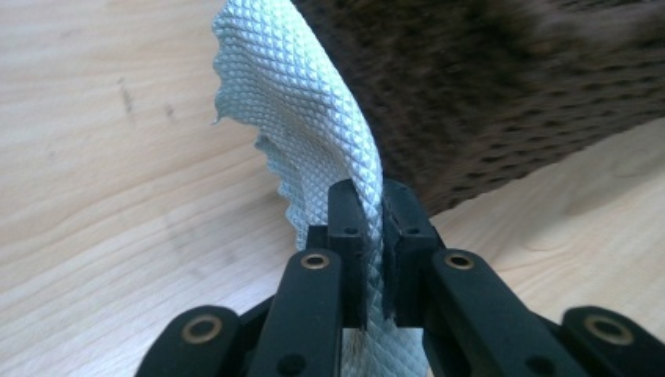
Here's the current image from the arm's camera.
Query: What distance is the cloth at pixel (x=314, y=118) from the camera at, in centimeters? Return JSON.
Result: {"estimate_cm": 10.5}
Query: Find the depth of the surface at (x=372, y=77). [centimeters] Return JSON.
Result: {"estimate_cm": 16.7}
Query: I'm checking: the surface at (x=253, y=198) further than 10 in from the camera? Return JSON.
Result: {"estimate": false}
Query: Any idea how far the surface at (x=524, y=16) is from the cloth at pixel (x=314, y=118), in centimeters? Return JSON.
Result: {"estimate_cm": 6.4}
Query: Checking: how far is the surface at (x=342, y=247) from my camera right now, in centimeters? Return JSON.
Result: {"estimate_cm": 7.7}
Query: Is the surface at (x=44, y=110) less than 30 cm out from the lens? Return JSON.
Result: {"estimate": true}
